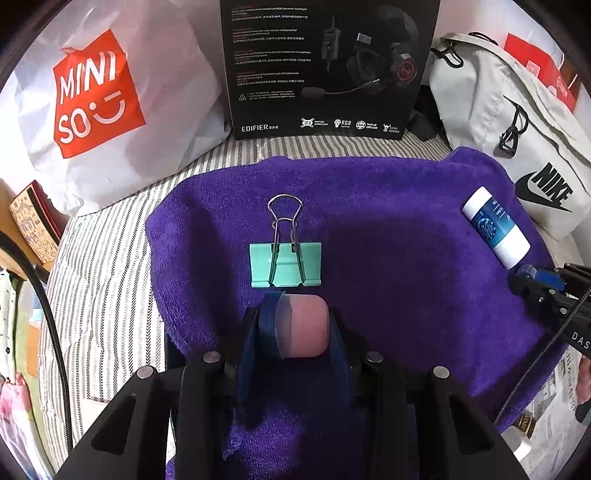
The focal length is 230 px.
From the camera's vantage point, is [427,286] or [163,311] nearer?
[163,311]

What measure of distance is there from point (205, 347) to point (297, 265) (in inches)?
2.66

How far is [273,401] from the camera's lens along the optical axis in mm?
104

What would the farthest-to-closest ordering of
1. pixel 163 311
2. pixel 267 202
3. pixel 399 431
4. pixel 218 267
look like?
pixel 267 202 > pixel 218 267 > pixel 163 311 > pixel 399 431

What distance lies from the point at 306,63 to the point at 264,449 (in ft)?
0.967

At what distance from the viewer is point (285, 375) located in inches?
4.39

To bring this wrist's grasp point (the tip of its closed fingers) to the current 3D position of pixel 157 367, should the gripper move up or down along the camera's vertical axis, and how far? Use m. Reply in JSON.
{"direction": "down", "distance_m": 0.036}

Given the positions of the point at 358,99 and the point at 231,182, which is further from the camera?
the point at 358,99

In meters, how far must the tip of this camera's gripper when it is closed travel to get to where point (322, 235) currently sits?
0.060

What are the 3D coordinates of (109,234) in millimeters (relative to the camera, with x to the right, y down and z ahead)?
(-174, -21, 164)

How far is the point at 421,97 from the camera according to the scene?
245 mm

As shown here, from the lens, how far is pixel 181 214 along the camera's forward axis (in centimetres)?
12.7

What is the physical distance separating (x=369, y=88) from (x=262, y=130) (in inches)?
5.02

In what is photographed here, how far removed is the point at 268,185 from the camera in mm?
151

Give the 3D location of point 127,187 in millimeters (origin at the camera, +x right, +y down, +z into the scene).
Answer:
(-159, -67, 169)

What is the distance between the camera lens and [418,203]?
175mm

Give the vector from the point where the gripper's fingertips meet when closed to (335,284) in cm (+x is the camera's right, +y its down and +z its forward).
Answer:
(2.7, -1.7, 0.8)

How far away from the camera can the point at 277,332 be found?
0.342 feet

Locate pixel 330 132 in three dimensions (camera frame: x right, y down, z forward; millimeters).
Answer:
(45, -143, 232)

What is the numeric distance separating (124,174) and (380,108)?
10.75 inches

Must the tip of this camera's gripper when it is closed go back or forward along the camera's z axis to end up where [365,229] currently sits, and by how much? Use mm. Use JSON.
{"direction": "forward", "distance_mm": 30}

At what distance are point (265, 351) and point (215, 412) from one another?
0.054 meters

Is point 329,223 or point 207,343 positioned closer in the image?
point 207,343

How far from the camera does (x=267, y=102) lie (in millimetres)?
191

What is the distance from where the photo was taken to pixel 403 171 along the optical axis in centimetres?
16.2

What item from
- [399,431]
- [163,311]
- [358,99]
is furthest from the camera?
[358,99]

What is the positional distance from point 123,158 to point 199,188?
0.083 m
